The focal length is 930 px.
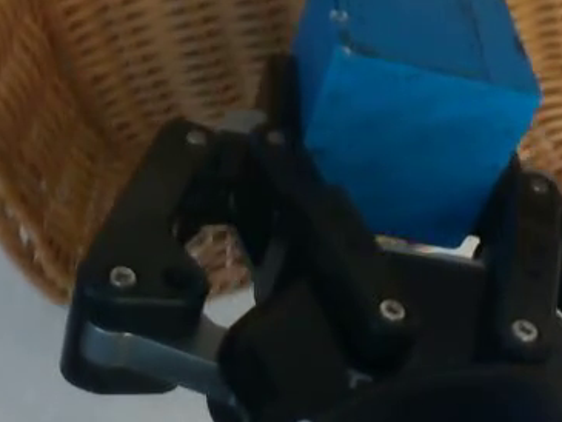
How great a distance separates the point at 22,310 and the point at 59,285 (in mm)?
105

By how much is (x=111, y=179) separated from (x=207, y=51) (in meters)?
0.062

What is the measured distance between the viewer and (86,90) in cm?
35.0

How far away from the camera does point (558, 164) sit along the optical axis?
1.093ft

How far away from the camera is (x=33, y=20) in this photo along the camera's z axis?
1.080ft

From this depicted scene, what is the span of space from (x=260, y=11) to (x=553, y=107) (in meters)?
0.114

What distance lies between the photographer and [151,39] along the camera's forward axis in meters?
0.341

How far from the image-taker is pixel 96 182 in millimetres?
357

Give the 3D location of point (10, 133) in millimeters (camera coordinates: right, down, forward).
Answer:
(-92, -26, 318)

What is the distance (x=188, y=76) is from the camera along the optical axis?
34.9 centimetres

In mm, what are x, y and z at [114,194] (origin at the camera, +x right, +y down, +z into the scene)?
(-64, -6, 358)

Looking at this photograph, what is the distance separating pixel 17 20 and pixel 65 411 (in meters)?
0.227

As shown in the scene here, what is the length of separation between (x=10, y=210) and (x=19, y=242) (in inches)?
0.50

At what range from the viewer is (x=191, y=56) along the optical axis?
0.345m

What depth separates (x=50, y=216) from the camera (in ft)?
1.090

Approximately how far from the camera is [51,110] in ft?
1.110

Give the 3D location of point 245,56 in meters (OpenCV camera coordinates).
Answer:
(-0.013, -0.057, 0.346)

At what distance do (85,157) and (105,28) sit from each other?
5.0 centimetres
